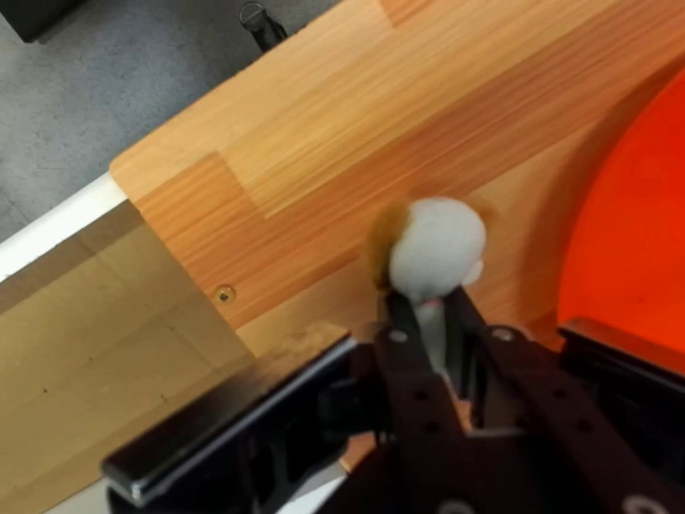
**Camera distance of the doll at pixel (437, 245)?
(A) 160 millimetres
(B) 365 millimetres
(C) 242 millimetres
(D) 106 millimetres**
A

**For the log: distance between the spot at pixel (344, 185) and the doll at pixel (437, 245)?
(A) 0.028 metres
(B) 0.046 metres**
B

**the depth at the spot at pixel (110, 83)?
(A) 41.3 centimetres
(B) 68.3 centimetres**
B

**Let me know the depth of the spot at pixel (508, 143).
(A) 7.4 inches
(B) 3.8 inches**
A

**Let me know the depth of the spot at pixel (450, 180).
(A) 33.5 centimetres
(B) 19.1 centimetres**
B

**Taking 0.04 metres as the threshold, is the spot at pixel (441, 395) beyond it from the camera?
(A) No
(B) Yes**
B

